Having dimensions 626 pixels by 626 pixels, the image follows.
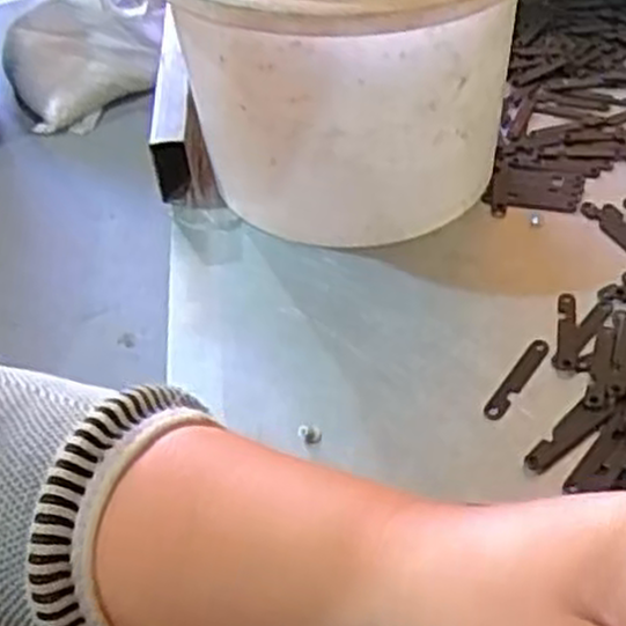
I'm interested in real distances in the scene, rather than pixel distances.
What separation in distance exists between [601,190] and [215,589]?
1.050 feet

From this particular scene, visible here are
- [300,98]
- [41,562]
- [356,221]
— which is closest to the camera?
[41,562]

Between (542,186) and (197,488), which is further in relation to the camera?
(542,186)

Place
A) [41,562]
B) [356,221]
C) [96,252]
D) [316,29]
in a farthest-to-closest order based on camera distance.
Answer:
[96,252]
[356,221]
[316,29]
[41,562]

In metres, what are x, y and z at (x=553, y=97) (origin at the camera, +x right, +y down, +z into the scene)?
(0.154, -0.138, 0.566)

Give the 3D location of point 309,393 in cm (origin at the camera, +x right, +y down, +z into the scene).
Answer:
(-0.1, 3.6, 41.2)

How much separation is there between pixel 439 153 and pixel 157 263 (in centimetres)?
144.3

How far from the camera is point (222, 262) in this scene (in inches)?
18.74

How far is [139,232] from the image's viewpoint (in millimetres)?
1837

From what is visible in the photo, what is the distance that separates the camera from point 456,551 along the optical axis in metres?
0.24

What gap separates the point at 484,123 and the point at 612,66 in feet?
0.62

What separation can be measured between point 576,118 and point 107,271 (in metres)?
1.44

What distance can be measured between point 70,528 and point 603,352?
24.0 cm

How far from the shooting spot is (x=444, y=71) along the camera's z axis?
40.8cm

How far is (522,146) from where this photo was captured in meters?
0.53

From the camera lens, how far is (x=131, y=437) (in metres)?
0.31

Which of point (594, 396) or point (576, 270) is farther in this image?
point (576, 270)

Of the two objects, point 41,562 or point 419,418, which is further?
point 419,418

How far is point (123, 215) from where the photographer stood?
1.84 meters

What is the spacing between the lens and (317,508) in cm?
27.6

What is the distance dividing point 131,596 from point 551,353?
21.5 centimetres

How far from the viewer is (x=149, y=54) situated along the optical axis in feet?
6.52

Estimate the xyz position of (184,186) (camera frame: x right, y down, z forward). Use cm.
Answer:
(-6.9, -6.9, 50.6)
